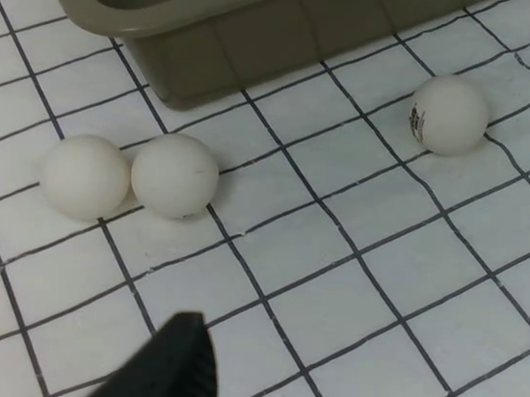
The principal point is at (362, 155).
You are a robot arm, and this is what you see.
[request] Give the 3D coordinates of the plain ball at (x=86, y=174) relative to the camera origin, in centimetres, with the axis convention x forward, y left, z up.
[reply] (40.5, 12.8, -0.9)
